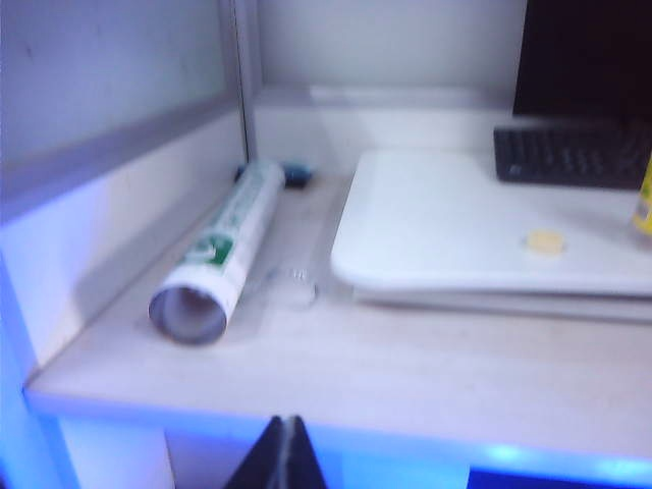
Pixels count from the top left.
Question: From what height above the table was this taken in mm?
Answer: 265 mm

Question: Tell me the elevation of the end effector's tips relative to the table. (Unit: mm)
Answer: 189 mm

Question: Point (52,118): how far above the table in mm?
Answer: 189 mm

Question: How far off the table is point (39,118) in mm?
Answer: 192 mm

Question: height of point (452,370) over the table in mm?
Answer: 0 mm

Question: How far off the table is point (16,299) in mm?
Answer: 72 mm

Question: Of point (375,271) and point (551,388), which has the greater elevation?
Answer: point (375,271)

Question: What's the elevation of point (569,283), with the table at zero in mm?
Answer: 49 mm

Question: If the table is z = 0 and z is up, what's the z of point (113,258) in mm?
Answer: 44 mm

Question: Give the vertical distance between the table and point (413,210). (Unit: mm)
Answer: 55 mm

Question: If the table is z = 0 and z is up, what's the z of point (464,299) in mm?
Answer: 21 mm

